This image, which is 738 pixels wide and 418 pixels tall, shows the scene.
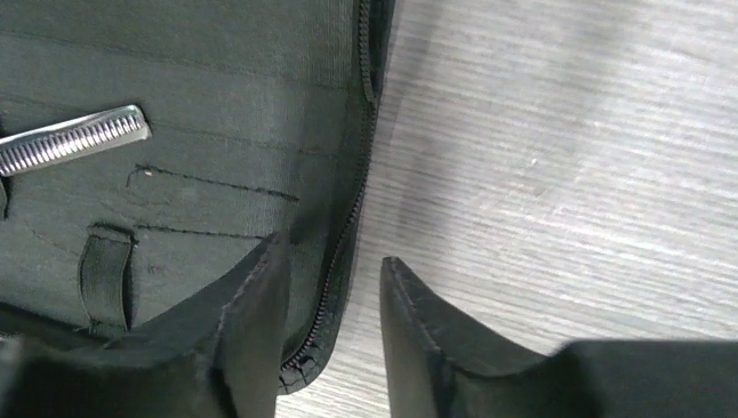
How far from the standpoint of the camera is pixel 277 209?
15.6 cm

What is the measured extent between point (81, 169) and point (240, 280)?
0.275 ft

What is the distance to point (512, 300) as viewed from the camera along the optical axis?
16.4 centimetres

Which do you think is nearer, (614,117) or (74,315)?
(614,117)

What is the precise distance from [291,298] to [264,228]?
0.085 ft

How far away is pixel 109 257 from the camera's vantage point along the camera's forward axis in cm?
16.6

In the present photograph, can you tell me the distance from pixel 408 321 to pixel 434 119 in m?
0.07

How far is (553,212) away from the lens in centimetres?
15.3

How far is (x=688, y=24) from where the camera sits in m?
0.13

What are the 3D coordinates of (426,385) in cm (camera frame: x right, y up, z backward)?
(1.0, -3.1, -8.6)

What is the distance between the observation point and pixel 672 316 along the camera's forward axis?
0.528 feet

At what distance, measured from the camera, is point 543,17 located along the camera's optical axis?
0.14 metres

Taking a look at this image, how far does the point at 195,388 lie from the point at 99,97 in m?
0.12

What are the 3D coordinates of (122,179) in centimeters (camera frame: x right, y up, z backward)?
(-8.2, 1.0, -15.8)

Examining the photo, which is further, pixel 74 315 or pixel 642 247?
pixel 74 315

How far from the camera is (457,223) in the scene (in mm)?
157

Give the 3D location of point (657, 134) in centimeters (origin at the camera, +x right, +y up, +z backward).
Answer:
(8.0, 2.1, -14.2)

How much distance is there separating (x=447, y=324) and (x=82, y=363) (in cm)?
6.4

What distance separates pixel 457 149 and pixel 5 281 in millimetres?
169

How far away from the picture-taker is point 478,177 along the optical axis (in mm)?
151
